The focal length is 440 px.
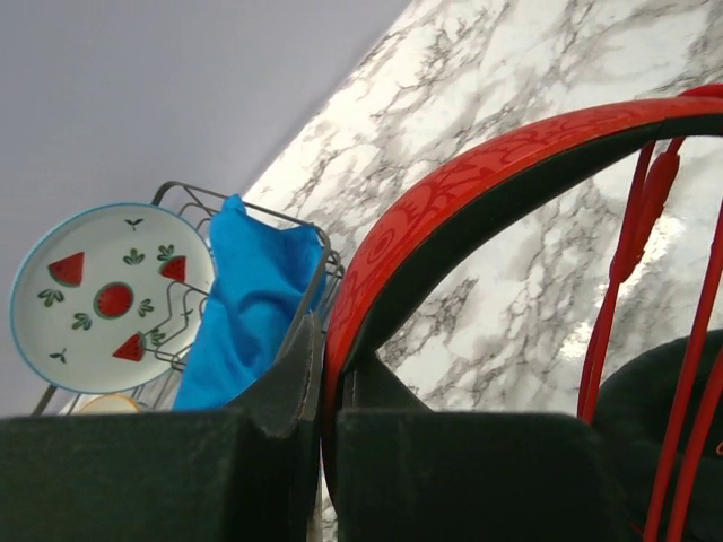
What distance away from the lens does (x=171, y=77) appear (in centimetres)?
46.2

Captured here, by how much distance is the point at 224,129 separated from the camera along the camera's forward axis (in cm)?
53.7

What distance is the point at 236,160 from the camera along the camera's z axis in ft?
1.89

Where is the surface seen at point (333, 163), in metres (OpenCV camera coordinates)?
(-0.039, -0.145, 0.565)

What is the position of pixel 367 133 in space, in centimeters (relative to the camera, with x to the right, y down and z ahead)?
(0.4, -18.1, 55.9)

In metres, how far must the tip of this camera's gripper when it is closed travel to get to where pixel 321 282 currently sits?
0.25

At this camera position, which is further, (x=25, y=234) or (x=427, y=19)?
(x=427, y=19)

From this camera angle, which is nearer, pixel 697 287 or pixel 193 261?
pixel 697 287

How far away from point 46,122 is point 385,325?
0.46 m

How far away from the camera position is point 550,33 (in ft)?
1.66

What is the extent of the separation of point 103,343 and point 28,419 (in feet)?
1.63

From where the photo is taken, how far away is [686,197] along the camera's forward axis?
0.39 metres

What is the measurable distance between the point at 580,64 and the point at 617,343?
1.009 feet

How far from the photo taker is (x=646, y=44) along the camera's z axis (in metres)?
0.46

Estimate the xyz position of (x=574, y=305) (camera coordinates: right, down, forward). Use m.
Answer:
(0.190, 0.026, 0.399)

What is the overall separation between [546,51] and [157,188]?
479mm

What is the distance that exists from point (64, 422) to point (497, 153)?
0.303ft

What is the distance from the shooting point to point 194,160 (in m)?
0.54

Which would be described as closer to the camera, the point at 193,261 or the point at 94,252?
the point at 94,252

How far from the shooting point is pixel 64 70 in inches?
15.63

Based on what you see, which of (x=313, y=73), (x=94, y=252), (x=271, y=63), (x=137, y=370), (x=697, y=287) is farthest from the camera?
(x=313, y=73)

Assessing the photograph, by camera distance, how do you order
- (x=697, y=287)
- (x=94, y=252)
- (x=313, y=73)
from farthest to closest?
1. (x=313, y=73)
2. (x=94, y=252)
3. (x=697, y=287)

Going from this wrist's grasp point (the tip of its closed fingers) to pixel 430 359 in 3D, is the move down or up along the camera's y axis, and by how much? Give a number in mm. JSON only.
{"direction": "down", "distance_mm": 62}

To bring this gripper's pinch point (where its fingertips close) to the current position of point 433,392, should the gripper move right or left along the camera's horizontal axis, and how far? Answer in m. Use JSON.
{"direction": "right", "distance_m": 0.072}

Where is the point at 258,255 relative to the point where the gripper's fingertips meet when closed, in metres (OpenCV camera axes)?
(-0.089, -0.037, 0.247)

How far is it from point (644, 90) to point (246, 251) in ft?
1.39

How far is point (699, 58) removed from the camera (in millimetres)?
431
